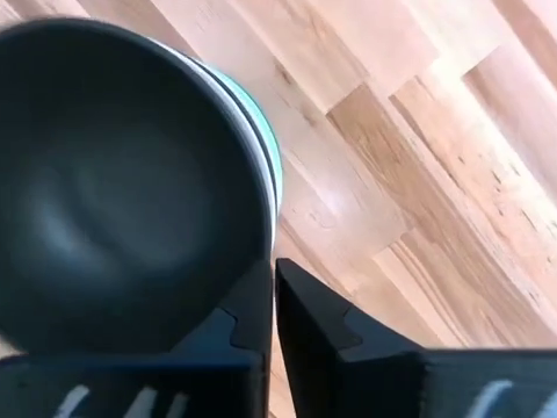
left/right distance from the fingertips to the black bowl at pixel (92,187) Estimate: 87mm to the left.
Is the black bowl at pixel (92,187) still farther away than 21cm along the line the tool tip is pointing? no
